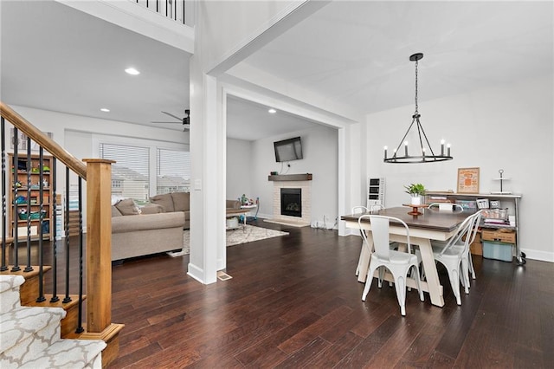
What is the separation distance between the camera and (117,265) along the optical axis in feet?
11.6

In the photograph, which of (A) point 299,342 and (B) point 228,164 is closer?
(A) point 299,342

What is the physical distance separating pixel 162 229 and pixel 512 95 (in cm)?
579

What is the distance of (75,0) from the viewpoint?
7.36 feet

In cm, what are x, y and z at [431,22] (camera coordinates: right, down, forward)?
(151, -159, 249)

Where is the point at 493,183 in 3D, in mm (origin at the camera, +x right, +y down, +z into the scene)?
(3484, -21, 4086)

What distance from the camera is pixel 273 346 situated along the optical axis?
178 cm

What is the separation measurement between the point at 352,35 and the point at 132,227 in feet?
12.3

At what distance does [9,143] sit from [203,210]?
14.9ft

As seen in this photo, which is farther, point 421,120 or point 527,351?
point 421,120

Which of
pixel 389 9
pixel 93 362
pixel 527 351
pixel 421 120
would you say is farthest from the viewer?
pixel 421 120

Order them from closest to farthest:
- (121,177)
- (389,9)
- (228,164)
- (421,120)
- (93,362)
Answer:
(93,362), (389,9), (421,120), (121,177), (228,164)

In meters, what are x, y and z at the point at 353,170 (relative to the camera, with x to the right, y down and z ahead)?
(1.65, -0.31, 5.49)

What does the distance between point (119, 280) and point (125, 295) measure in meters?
0.52

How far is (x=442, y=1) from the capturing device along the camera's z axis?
2221 millimetres

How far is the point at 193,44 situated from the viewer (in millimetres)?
3059

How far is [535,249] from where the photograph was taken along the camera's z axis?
377 cm

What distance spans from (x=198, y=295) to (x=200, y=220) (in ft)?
2.73

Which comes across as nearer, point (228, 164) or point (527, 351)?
point (527, 351)

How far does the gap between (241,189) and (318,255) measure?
5.02 meters

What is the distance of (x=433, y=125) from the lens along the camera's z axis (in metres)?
4.70

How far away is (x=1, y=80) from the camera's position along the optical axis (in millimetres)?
3664

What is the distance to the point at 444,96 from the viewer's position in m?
4.50
